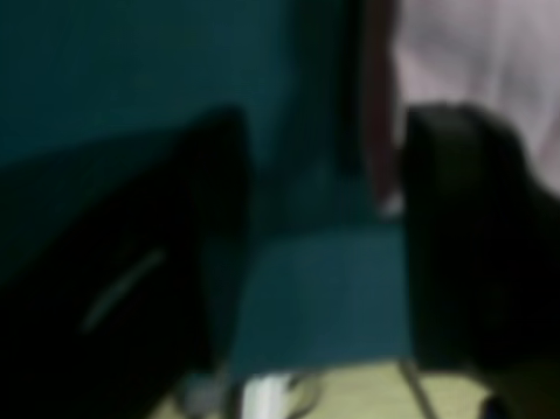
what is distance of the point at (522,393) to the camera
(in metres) 0.083m
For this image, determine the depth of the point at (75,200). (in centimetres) 11.8cm
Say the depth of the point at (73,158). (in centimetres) 11.6cm
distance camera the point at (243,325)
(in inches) 5.3in
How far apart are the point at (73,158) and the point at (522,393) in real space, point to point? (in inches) 3.3in
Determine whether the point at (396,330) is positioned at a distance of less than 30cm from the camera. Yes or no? yes
